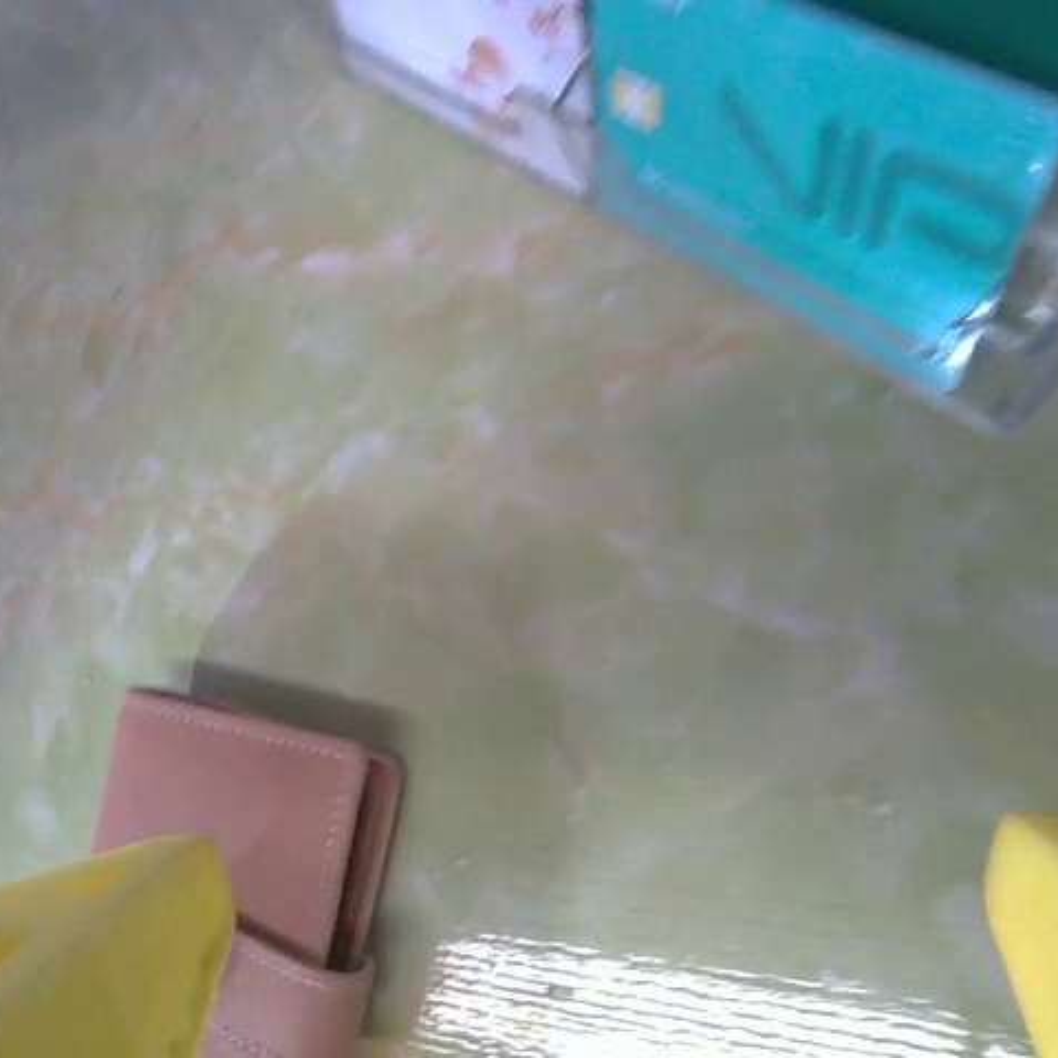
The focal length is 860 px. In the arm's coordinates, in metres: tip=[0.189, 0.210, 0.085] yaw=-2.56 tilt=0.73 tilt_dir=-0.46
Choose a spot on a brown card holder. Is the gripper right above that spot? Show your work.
Brown card holder: pixel (298, 805)
Where the gripper would land: (771, 786)
Offset right in the image ≈ -0.099 m
Offset up in the image ≈ -0.005 m
Image right, in the arm's axes = (cos(yaw), sin(yaw)) = (cos(-2.56), sin(-2.56)) = (-0.836, -0.549)
Image up, in the arm's axes = (-sin(yaw), cos(yaw)) = (0.549, -0.836)
Move = offset right × image right + offset up × image up = -0.099 × (-0.836, -0.549) + (-0.005) × (0.549, -0.836) = (0.080, 0.059) m
New position = tip + move = (0.189, 0.210) + (0.080, 0.059) = (0.269, 0.269) m
Distance to move = √(0.080² + 0.059²) = 0.099 m
Lined up (within 0.02 m)? 0.099 ≥ 0.02, so no
